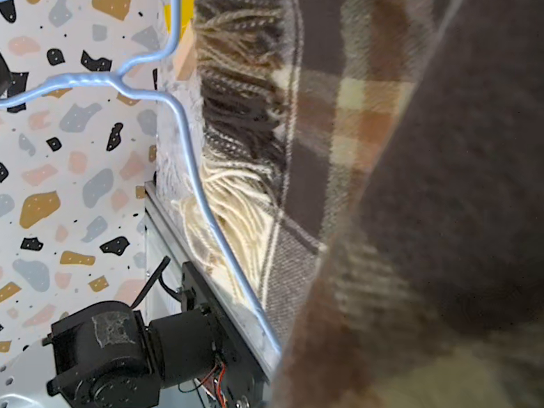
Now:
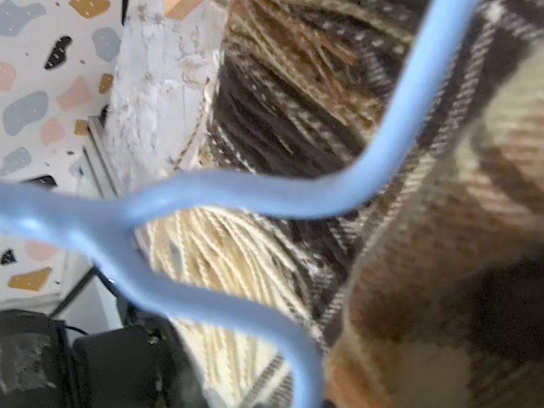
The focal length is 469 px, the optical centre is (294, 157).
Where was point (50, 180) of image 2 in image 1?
[123, 240]
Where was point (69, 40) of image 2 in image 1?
[121, 125]
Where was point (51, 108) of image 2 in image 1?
[116, 180]
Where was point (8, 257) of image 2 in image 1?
hidden
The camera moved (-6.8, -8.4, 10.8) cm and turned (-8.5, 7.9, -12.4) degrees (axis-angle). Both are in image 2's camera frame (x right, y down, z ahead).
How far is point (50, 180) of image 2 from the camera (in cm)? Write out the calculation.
Same point in image 1: (123, 240)
Lens distortion: small, but non-square pixels can throw off triangulation
Depth: about 60.6 cm
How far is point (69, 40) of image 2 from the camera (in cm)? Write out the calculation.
Same point in image 1: (121, 125)
Lens distortion: small, but non-square pixels can throw off triangulation
Depth: about 53.0 cm
